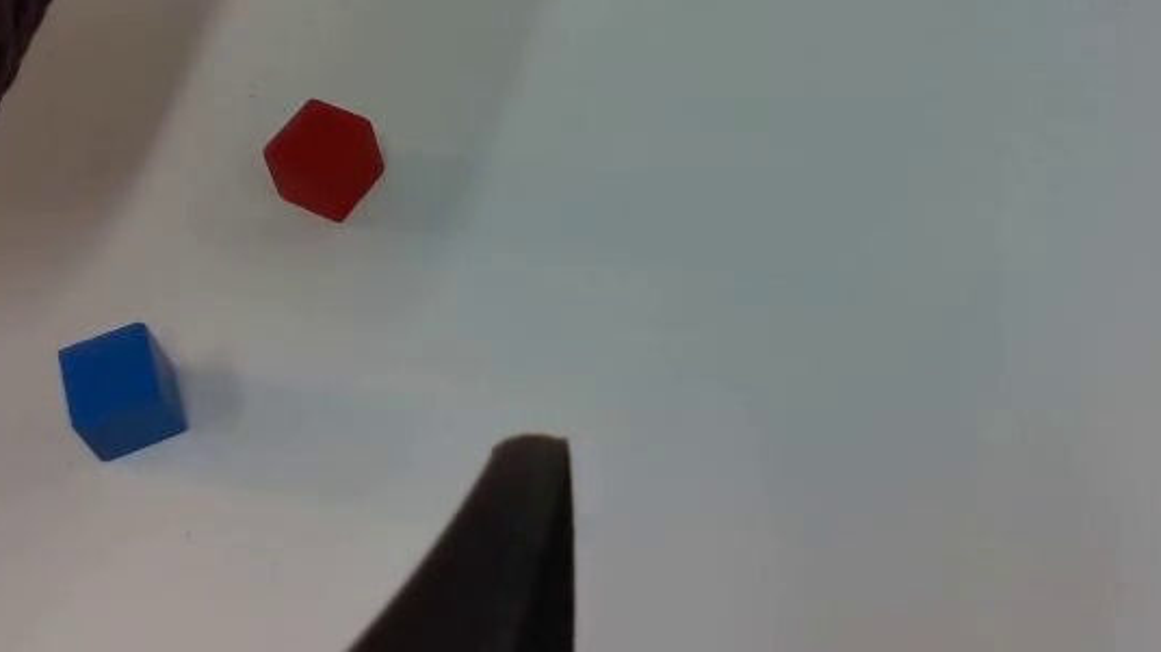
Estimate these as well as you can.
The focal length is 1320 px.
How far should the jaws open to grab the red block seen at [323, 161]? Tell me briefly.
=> 3.9 cm or so.
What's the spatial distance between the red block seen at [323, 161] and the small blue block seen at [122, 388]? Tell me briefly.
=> Estimated: 10.6 cm.
